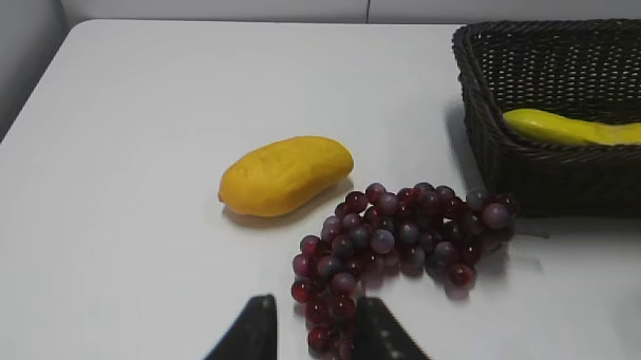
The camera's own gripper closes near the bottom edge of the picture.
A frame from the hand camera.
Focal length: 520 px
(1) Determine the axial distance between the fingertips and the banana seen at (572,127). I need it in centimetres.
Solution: Estimated 37 centimetres.
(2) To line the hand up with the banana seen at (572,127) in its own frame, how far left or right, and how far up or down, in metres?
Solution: In the end effector's frame, pointing the fingers straight at the banana seen at (572,127) calls for a shift of 0.24 metres to the right and 0.04 metres down.
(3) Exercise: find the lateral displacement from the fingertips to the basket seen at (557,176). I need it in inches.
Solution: From here, 8 inches to the right.
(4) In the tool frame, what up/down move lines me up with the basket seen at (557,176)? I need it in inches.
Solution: The up/down offset of the basket seen at (557,176) from the tool axis, in the gripper frame, is 2 inches down.
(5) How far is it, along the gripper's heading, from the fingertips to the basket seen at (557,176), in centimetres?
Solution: 29 centimetres in the pointing direction.
